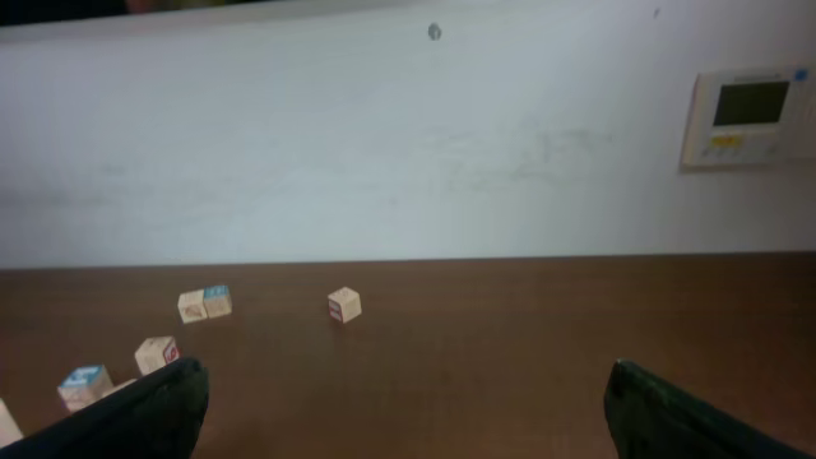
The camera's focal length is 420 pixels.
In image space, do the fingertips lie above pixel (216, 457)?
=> yes
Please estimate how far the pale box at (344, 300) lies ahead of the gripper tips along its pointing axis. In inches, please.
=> 14.6
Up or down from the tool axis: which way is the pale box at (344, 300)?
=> down
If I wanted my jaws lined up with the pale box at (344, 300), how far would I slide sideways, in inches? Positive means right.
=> -3.1
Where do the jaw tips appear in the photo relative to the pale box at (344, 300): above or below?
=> below
